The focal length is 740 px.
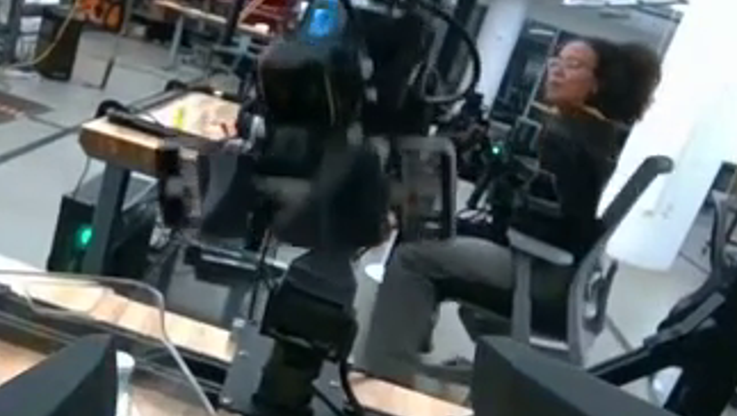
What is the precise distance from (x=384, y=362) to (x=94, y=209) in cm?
153.6

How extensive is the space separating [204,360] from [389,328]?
0.201m

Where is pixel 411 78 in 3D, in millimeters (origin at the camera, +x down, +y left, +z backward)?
(-76, -23, -451)

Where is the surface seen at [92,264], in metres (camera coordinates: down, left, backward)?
(0.157, 0.778, -1.989)

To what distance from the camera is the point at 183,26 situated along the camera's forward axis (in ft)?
16.549

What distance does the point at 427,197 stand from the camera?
0.452 metres

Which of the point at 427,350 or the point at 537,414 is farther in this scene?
the point at 427,350

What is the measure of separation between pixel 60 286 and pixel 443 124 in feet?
1.745

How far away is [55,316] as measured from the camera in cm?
74.0

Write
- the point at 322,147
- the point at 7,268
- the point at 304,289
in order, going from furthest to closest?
the point at 7,268
the point at 304,289
the point at 322,147

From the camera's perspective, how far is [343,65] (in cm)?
42.9

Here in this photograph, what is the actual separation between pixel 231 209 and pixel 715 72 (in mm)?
5139

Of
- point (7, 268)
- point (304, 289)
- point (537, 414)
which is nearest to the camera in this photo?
point (537, 414)

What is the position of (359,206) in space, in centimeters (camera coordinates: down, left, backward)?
(0.0, 0.7, -44.2)

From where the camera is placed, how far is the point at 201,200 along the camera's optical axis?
44.4cm

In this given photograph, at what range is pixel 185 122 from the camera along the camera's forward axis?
1973 millimetres

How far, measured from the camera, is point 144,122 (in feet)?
6.116

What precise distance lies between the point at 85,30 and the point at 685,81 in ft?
13.230

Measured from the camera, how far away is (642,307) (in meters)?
4.531

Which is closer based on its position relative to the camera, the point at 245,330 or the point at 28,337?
the point at 28,337

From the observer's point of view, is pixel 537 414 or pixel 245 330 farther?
pixel 245 330

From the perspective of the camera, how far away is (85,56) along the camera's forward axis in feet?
17.022

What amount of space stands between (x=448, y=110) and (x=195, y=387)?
40.8 centimetres
